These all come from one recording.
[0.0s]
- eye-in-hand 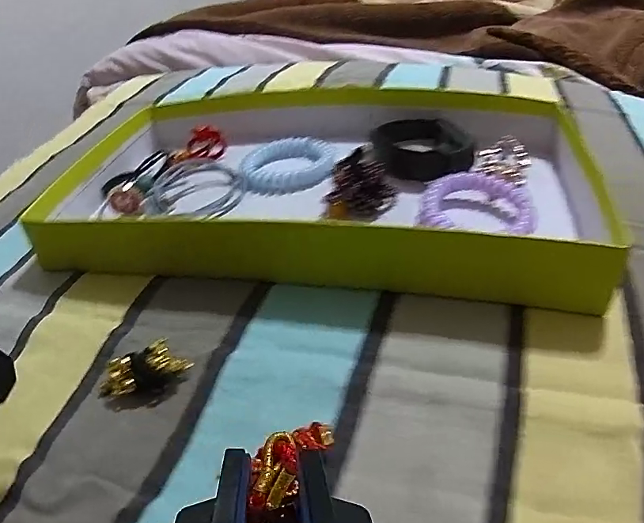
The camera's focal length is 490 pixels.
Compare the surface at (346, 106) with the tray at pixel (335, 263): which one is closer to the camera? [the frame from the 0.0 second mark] tray at pixel (335, 263)
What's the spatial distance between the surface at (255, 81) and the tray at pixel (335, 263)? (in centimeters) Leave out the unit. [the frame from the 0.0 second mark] 29.9
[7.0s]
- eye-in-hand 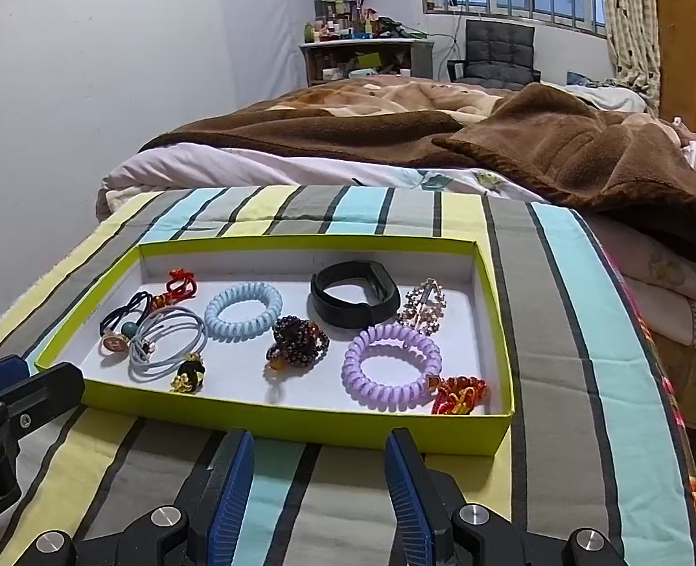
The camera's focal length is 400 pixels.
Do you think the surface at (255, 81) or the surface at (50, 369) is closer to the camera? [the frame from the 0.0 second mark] surface at (50, 369)
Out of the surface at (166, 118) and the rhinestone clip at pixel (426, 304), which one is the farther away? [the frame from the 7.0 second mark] surface at (166, 118)
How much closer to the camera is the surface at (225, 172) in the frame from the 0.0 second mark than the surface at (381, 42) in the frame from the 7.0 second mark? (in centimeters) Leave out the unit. 180.6
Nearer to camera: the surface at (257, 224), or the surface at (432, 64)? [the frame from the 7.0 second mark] surface at (257, 224)
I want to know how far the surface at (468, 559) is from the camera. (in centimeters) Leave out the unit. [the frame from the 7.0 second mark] 6.4
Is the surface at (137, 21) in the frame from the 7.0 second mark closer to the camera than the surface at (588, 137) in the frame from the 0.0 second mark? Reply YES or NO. NO
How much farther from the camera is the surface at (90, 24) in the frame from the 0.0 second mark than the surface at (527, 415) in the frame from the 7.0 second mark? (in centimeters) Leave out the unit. 109.8
